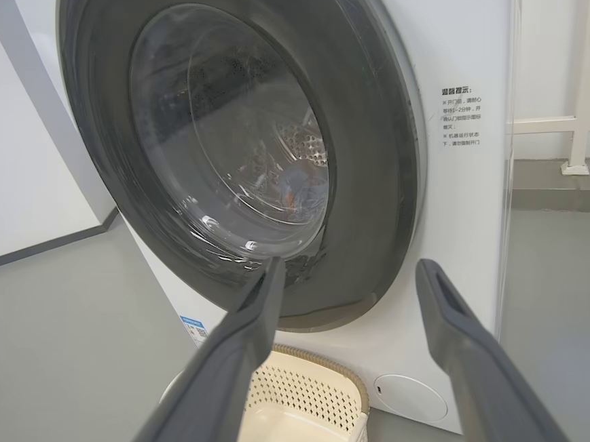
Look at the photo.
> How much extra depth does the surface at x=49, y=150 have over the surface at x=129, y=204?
approximately 36.6 inches
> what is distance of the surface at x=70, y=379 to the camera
approximately 31.3 inches
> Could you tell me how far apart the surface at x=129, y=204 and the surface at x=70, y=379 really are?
approximately 21.4 inches
